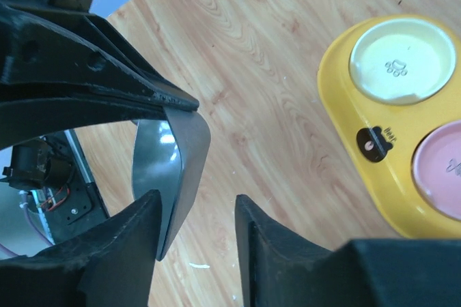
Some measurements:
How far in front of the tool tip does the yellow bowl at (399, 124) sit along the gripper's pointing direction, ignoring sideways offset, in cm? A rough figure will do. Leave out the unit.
21
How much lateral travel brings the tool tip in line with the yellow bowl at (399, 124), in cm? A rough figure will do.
right by 26
